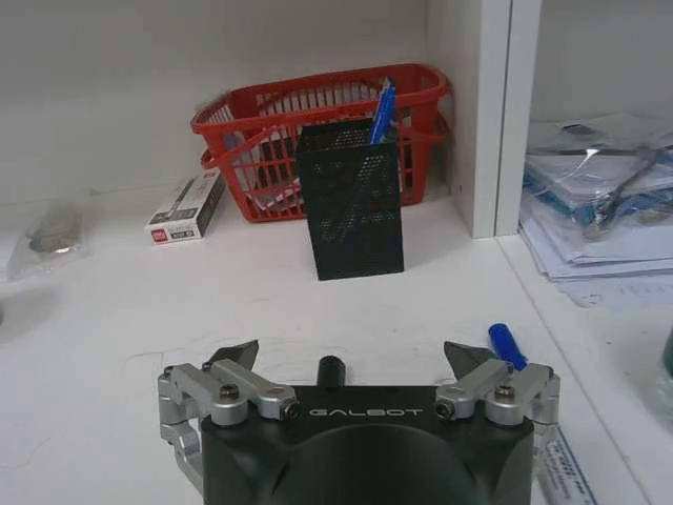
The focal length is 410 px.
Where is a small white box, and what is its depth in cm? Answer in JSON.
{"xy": [189, 206], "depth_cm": 46.0}
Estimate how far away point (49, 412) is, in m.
0.266
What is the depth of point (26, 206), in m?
0.614
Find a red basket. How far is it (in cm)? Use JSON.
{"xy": [314, 115], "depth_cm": 35.7}
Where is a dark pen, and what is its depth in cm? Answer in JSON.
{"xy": [331, 367], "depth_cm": 24.8}
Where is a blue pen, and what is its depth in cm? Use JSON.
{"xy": [504, 342], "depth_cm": 24.3}
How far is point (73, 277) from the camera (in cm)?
41.2
